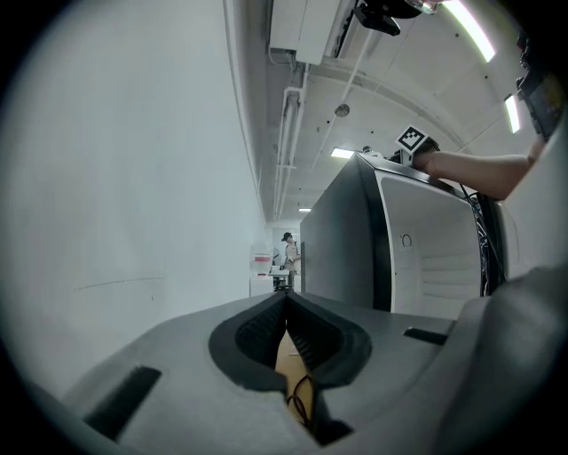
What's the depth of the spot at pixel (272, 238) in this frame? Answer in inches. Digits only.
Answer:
186.7
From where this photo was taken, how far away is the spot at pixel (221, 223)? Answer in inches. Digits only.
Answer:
28.7
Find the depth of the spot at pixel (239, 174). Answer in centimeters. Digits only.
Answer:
106.8
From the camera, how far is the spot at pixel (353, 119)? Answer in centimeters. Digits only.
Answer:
209.3
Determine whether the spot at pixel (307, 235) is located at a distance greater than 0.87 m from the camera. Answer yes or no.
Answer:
No
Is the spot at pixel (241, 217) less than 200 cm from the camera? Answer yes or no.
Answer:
Yes
